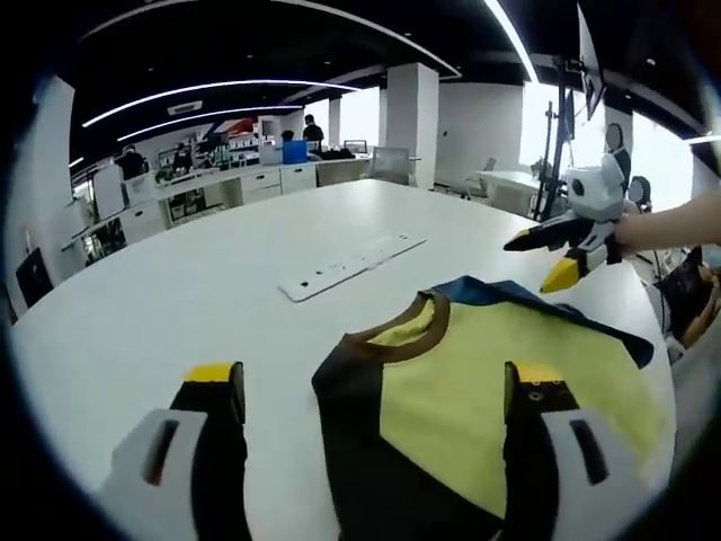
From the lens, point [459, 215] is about 61.6 cm away.
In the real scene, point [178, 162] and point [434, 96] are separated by 562.0 cm, point to point.
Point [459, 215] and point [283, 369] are 57.7 cm apart.
